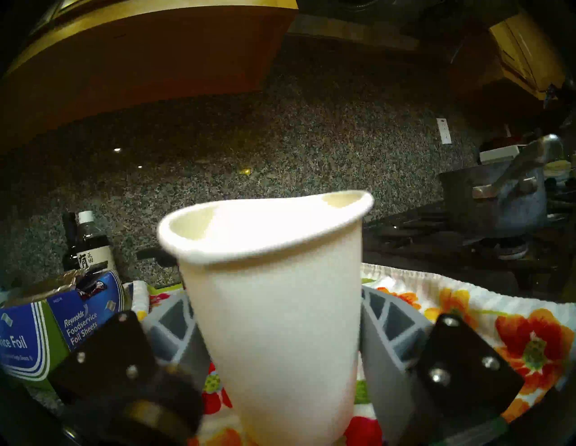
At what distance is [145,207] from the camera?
1.606ft

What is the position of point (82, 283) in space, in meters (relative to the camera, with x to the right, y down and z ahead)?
(-0.232, 0.067, 0.207)

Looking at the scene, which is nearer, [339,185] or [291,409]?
[291,409]

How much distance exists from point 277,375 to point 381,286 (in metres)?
0.232

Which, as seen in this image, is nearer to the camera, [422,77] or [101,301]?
[101,301]

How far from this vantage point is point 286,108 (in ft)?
1.977

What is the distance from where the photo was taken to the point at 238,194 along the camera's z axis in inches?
22.08

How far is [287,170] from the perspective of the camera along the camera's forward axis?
1.983 ft

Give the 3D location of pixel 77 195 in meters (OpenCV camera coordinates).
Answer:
(-0.499, -0.068, 0.435)

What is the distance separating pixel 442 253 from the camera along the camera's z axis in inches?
10.46

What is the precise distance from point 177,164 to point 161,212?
12.4 cm

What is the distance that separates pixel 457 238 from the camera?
31.2cm

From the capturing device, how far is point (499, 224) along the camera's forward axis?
0.226 m

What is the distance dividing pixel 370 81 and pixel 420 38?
13.07 inches

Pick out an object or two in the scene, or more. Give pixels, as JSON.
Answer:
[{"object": "water cup", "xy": [273, 310]}]

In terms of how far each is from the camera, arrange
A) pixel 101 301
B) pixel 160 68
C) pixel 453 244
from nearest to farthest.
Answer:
pixel 101 301 → pixel 453 244 → pixel 160 68

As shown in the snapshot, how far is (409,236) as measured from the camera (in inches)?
15.16

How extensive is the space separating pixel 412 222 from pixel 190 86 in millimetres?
616
